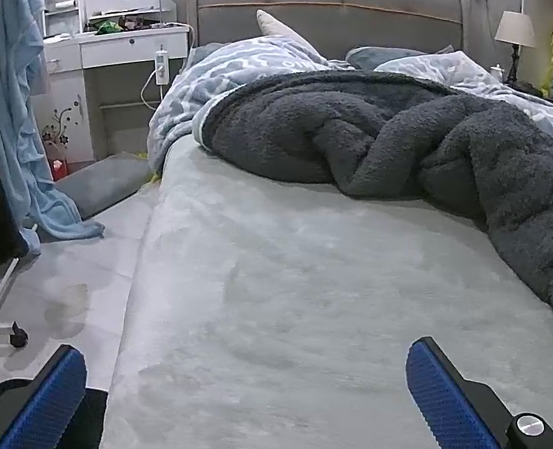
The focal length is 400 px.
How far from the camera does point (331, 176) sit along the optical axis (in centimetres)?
62.0

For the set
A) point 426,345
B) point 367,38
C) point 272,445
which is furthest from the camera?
point 367,38

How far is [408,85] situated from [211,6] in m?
1.317

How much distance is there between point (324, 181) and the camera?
625 millimetres

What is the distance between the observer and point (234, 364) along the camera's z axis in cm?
29.7

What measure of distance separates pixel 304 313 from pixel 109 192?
4.419 ft

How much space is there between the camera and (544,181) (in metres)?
0.397

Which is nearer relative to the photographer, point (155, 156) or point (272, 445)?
point (272, 445)

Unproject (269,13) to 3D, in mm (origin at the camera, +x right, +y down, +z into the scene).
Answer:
(-20, -980, 1679)

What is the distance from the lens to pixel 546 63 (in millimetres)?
2109

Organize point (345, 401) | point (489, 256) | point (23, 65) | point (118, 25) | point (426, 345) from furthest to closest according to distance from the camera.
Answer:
point (118, 25), point (23, 65), point (489, 256), point (345, 401), point (426, 345)

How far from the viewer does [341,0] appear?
172.6 centimetres

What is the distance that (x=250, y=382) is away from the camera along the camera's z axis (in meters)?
0.281

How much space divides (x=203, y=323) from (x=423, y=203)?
388 mm

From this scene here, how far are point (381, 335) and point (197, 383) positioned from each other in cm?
15.9

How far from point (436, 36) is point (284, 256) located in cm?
197.0

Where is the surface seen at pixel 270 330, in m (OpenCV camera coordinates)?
(-0.005, 0.090, 0.331)

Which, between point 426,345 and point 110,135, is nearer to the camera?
point 426,345

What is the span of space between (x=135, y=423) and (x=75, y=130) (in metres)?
1.715

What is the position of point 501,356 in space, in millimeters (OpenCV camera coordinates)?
(200, 114, 298)

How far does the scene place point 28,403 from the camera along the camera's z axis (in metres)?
0.073

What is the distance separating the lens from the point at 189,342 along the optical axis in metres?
0.320

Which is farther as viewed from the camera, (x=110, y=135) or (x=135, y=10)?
(x=110, y=135)
